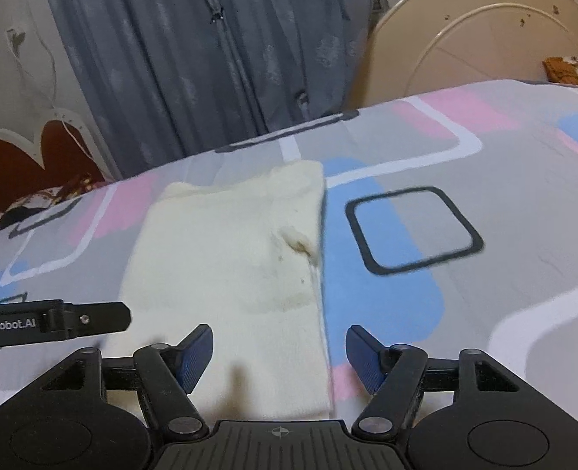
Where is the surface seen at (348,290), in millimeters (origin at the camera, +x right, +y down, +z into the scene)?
(45, 41, 241)

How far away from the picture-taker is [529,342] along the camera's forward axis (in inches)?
6.33

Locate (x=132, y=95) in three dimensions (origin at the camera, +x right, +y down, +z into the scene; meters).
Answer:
(-0.653, -0.600, 1.165)

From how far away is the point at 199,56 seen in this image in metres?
1.15

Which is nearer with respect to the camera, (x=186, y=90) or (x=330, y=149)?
(x=330, y=149)

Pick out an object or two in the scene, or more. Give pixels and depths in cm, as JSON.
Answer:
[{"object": "grey curtain", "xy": [202, 61], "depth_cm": 116.1}, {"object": "sheet", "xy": [413, 228], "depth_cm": 27.2}]

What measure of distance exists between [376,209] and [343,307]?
0.381ft

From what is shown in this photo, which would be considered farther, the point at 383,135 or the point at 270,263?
the point at 383,135

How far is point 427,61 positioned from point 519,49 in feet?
1.77

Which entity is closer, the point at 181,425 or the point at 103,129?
the point at 181,425

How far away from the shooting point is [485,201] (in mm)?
271

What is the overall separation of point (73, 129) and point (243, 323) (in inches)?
61.28

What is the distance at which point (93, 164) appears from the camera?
4.509 feet

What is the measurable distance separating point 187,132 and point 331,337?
4.256ft

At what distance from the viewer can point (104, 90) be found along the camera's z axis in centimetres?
113.8

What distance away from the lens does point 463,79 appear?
1.19 meters

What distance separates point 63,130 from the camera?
1252 mm

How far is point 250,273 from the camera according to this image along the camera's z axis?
276 mm
